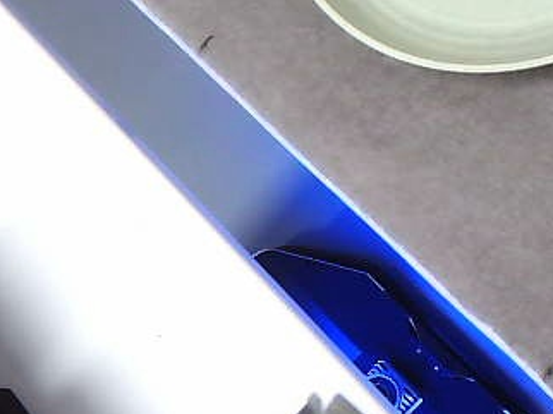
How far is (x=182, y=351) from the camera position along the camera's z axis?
0.35 metres

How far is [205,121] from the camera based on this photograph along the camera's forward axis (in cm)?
127.5

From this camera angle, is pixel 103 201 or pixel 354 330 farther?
pixel 354 330

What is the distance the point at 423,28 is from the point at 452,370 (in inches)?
26.33

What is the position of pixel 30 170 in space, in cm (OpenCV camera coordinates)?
(-12.3, -1.7, 39.9)

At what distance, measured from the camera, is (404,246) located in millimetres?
330

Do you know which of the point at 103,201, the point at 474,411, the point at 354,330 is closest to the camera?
the point at 103,201

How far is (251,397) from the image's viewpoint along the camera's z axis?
0.34 meters

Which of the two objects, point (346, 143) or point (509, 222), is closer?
point (509, 222)

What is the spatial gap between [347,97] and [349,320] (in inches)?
25.33

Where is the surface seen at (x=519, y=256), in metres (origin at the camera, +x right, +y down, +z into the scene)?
(0.100, 0.020, 0.312)

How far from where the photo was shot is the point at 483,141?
0.33 m

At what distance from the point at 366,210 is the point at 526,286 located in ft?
0.25

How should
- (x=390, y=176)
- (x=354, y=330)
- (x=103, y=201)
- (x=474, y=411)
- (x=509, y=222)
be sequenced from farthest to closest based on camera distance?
(x=354, y=330)
(x=474, y=411)
(x=103, y=201)
(x=390, y=176)
(x=509, y=222)

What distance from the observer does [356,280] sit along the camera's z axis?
0.98 m

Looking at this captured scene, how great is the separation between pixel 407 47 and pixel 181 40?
11.5 cm

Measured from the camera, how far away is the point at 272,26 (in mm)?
372

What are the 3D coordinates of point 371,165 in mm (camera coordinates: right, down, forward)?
(42, -18, 343)

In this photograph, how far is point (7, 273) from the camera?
0.39 metres

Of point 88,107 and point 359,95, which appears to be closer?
point 359,95

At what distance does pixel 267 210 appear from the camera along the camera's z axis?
119.5 cm

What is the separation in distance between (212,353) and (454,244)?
0.12 meters
